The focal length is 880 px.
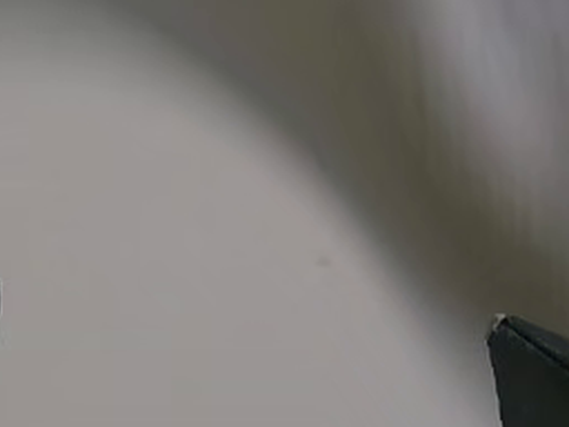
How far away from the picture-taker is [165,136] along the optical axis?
0.248 meters

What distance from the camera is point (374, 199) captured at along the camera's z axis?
258mm

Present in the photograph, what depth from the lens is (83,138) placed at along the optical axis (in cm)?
24.5

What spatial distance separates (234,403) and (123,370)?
1.19 inches

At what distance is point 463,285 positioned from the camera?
0.831 feet

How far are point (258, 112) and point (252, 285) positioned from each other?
0.053 metres

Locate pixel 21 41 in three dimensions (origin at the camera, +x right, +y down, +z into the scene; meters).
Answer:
(-0.077, -0.050, 0.253)

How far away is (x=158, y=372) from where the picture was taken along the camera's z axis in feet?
0.737

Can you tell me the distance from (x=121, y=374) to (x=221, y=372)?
2.6 cm

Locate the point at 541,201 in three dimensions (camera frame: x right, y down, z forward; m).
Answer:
(0.069, -0.003, 0.252)

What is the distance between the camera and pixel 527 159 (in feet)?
0.835

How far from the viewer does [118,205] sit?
23.9cm

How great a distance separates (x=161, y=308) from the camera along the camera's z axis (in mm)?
231

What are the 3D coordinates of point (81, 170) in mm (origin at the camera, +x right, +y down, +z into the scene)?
(-57, -12, 241)

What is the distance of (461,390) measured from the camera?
241 mm

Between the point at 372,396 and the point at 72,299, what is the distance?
0.084 m
